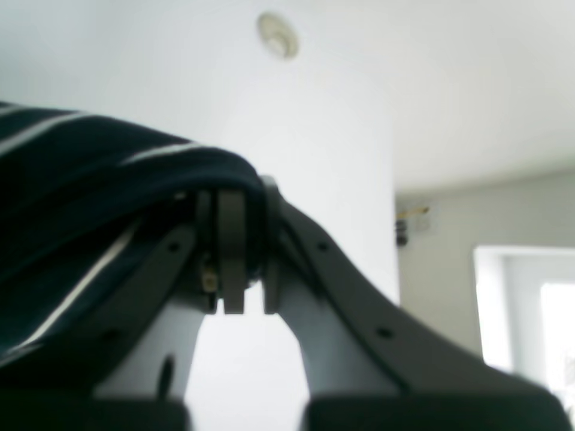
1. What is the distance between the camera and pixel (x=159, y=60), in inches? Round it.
about 12 inches
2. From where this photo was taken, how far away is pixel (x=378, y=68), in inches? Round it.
about 22 inches
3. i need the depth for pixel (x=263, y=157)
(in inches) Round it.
about 14 inches
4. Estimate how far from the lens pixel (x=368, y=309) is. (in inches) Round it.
about 3 inches
